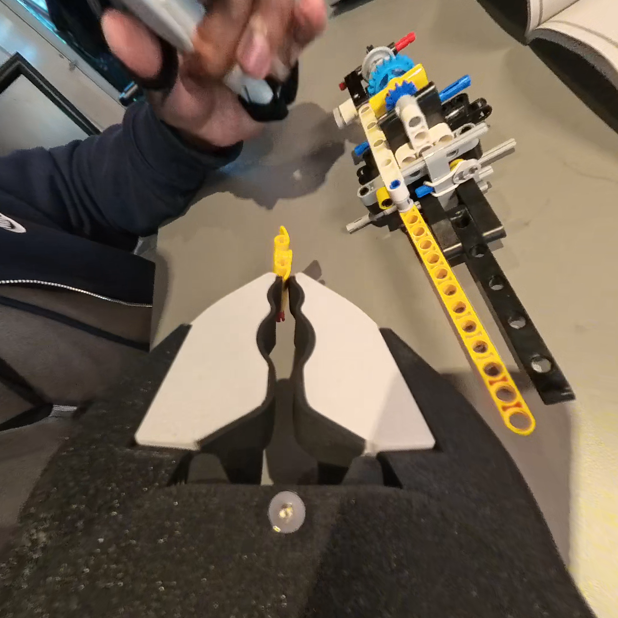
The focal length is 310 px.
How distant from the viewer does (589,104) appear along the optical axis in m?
0.146

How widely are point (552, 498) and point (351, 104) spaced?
19.8 centimetres

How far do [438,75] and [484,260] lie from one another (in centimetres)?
15.3

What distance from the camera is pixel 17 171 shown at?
29.3 cm

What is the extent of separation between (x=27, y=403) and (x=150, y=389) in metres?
0.202

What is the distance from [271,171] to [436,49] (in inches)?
5.66

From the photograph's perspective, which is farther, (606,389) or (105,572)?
(606,389)

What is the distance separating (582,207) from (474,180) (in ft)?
0.136

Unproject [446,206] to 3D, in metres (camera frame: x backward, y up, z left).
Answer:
(-0.158, 0.052, -0.067)

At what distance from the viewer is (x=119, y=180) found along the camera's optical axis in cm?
29.9

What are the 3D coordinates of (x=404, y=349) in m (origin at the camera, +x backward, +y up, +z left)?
(-0.092, -0.011, -0.027)

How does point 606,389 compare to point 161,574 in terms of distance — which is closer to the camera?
point 161,574

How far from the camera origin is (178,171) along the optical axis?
28.0 cm

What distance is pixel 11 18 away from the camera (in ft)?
8.082

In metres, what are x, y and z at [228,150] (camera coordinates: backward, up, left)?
(-0.261, 0.140, 0.072)

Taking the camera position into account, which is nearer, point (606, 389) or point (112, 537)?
point (112, 537)

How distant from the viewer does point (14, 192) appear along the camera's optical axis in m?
0.286

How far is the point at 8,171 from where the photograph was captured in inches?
11.28

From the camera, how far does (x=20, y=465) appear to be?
0.178 metres

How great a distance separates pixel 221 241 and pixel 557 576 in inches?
10.46

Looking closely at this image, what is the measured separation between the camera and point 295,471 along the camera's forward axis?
0.508 feet
